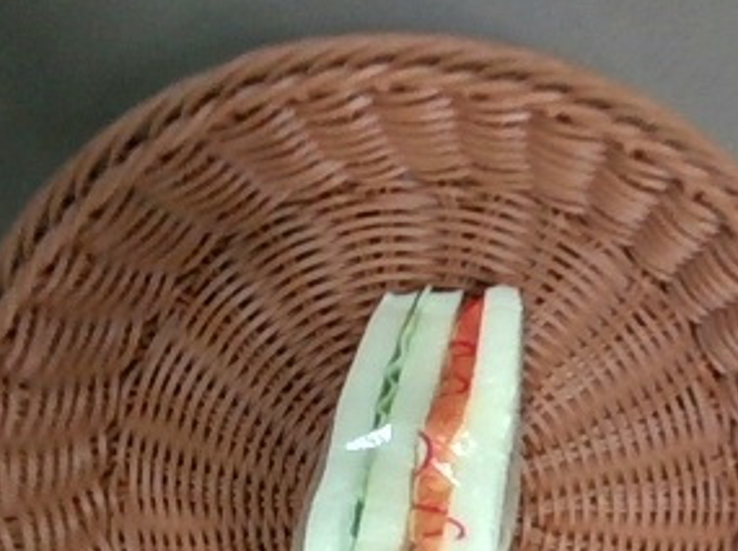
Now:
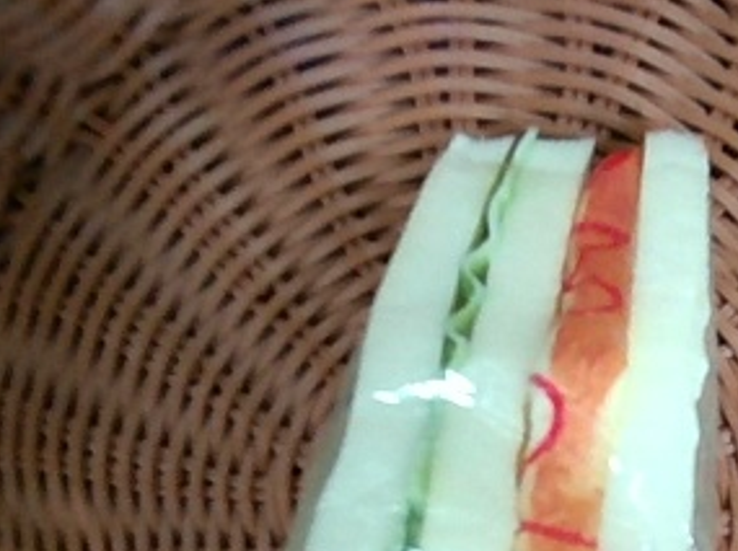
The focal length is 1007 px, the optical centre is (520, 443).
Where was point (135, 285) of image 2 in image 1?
[213, 387]
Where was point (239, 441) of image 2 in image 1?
[277, 472]
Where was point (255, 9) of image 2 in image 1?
[270, 226]
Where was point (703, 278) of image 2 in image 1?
[512, 371]
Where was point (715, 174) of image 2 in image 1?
[545, 297]
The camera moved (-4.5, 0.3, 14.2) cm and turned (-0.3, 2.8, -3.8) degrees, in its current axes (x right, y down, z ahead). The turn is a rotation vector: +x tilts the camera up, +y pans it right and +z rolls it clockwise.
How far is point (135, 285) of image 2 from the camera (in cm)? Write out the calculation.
Same point in image 1: (213, 387)
Lens distortion: small
Corrected for the turn = (213, 387) rotated by (0.3, -2.8, 3.8) degrees = (163, 359)
Shift in y = 359 − 285 = 74 px
Pixels from centre = 359 − 443 = -84 px
Depth = (focal length × move down − pixels from centre × move ahead) ÷ shift = (1007 × 0.3 − (-84) × 14.2) ÷ 74 = (302.1 − (-1192.8)) ÷ 74 = 1494.9 ÷ 74 = 20.2 cm
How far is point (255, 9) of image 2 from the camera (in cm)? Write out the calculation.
Same point in image 1: (270, 226)
Lens distortion: small
Corrected for the turn = (270, 226) rotated by (0.3, -2.8, 3.8) degrees = (232, 200)
Shift in y = 200 − 9 = 191 px
Pixels from centre = 200 − 443 = -243 px
Depth = (focal length × move down − pixels from centre × move ahead) ÷ shift = (1007 × 0.3 − (-243) × 14.2) ÷ 191 = (302.1 − (-3450.6)) ÷ 191 = 3752.7 ÷ 191 = 19.6 cm
